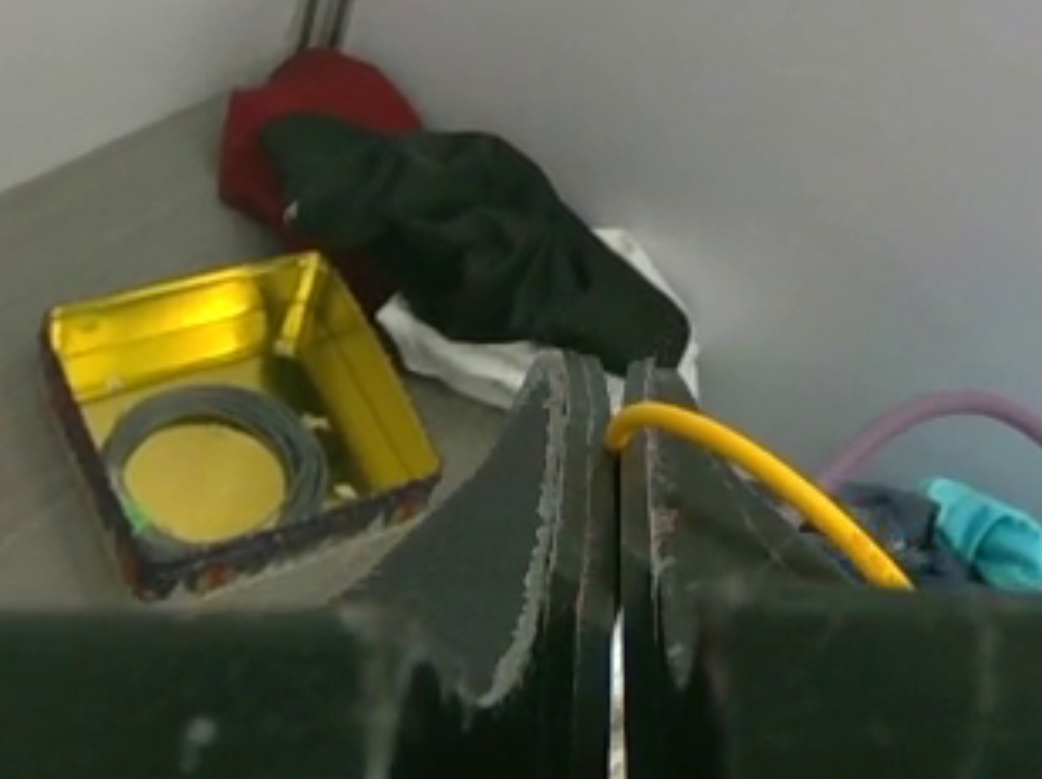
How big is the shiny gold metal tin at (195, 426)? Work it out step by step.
Physical size ≈ 17.9 cm
Endpoints: (81, 468), (384, 357)
Apparent size = √((384 − 81)² + (468 − 357)²) = 323 px
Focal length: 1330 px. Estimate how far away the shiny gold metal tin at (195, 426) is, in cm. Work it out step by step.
Distance = focal length × physical size / apparent size = 1330 × 17.9 / 323 = 73.7 cm
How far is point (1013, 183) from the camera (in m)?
0.726
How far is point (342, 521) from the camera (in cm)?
70.2
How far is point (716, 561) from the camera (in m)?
0.085
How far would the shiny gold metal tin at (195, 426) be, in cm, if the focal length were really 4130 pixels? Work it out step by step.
Distance = focal length × physical size / apparent size = 4130 × 17.9 / 323 = 228.9 cm
